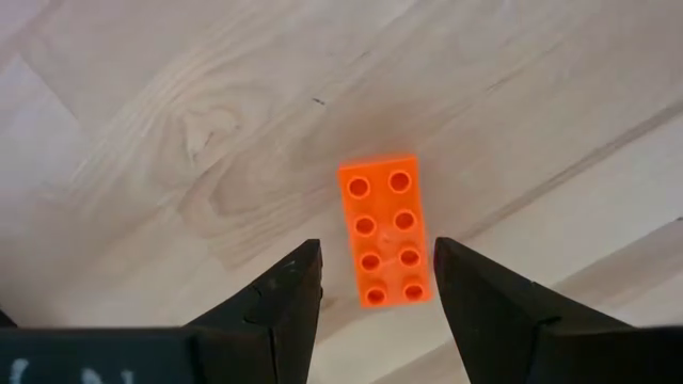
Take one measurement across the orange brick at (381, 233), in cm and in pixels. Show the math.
Real span ≈ 2.6 cm
Opposite edges: (350, 238), (424, 227)
Span in the image = √((424 - 350)² + (238 - 227)²) = 75 px
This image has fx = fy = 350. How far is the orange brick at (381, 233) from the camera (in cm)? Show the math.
Depth = focal length · real span / span in the image = 350 · 2.6 / 75 = 12.1 cm
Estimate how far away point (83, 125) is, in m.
0.166
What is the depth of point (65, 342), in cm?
3.5
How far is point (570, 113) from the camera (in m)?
0.146
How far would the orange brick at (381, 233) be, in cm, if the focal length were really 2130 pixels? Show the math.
Depth = focal length · real span / span in the image = 2130 · 2.6 / 75 = 73.8 cm
